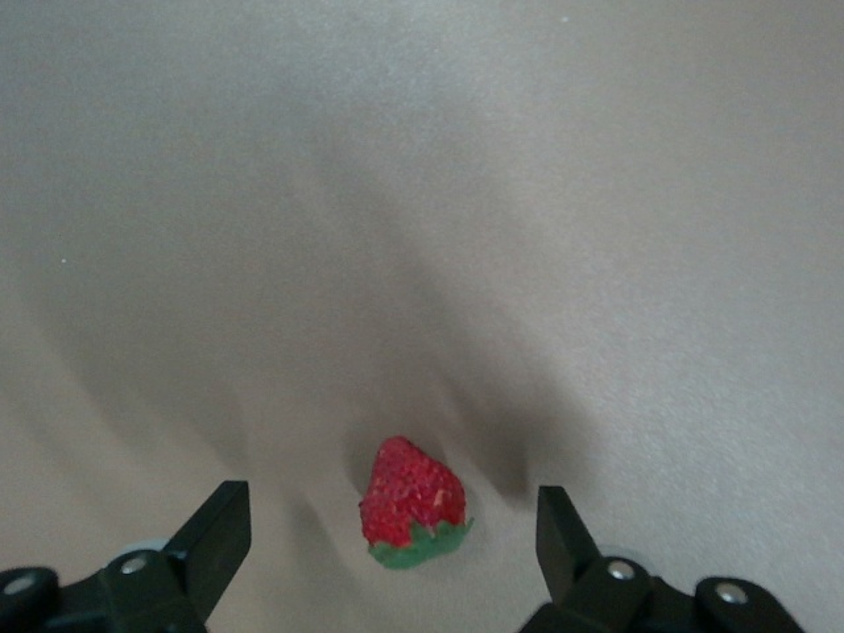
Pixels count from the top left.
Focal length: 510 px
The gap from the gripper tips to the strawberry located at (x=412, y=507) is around 2.7 cm.
